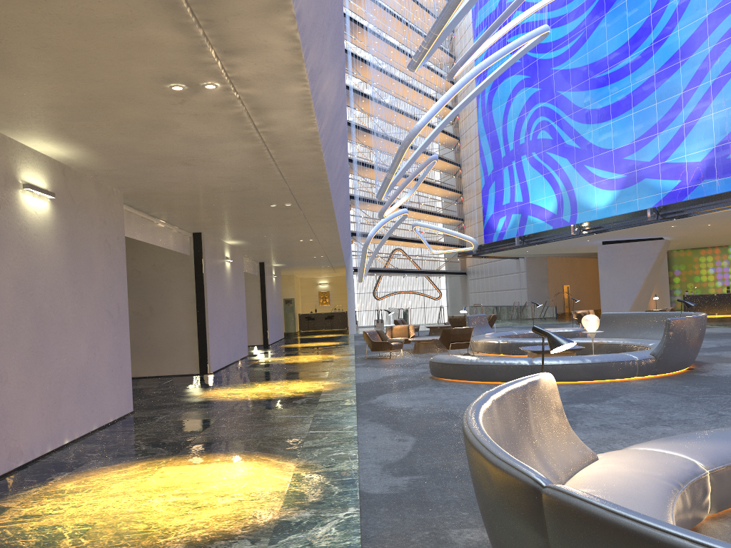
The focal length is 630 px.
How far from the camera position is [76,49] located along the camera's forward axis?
15.0 feet

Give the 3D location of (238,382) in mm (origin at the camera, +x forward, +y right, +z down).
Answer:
(13168, -2652, 1816)

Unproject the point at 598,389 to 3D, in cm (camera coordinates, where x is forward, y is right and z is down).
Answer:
(964, 355, 144)

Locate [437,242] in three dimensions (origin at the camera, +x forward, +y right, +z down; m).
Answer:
(55.20, 6.26, -4.66)

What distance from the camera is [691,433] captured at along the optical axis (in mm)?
4674

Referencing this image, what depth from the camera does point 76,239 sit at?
26.7ft

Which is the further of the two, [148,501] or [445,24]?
[445,24]

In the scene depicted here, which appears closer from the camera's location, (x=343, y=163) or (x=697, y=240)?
(x=343, y=163)

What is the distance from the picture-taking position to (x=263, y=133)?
702 cm

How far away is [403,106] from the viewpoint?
5144cm

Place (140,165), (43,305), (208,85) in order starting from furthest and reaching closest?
(140,165)
(43,305)
(208,85)

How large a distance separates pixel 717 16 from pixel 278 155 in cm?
2305

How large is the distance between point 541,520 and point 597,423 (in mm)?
5904

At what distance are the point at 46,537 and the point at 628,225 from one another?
2625 centimetres

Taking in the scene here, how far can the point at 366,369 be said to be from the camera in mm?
14441

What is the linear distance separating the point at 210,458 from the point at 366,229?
39802 millimetres

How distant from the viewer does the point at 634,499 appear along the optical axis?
10.8ft

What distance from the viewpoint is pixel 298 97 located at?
19.3 ft

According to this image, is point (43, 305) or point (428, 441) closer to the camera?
point (428, 441)

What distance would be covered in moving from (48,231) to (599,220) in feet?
83.1

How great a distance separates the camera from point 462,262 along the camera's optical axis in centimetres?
5981

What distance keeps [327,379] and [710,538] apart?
11.7m

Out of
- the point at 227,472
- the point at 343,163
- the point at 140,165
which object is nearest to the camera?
the point at 227,472
